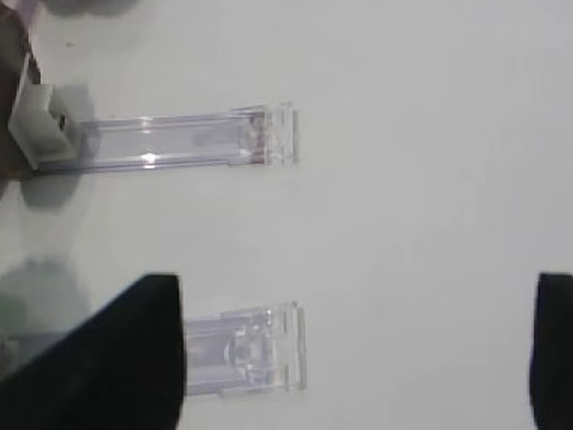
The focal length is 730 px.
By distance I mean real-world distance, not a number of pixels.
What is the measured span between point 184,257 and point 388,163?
118 millimetres

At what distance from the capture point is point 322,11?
0.464 meters

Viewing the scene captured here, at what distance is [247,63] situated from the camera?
1.458ft

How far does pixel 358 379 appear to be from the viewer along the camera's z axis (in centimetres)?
33.1

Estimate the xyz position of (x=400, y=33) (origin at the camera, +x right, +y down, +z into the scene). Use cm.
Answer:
(7.1, -11.3, 44.7)

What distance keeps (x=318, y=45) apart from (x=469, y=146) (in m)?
0.118

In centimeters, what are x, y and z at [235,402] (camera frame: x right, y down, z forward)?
(-2.2, 8.2, 33.3)

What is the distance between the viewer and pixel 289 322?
1.148ft

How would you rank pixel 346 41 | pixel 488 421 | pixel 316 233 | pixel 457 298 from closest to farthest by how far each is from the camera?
pixel 488 421 → pixel 457 298 → pixel 316 233 → pixel 346 41

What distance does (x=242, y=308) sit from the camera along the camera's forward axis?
0.357 metres

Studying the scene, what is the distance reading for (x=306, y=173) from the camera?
396mm

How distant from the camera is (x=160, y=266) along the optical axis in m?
0.374

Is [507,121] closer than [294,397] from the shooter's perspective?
No

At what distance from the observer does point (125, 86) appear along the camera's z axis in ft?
1.454

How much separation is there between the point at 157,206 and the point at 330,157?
3.75 inches

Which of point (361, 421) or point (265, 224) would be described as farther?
point (265, 224)

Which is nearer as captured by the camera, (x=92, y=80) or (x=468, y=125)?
(x=468, y=125)

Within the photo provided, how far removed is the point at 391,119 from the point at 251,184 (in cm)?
8.8

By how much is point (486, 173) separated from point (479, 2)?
13.6cm

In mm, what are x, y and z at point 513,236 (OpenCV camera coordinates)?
(114, 11, 362)

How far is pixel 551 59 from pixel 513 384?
0.204m

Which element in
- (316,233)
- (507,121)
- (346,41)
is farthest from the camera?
(346,41)

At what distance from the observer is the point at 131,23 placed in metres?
0.472
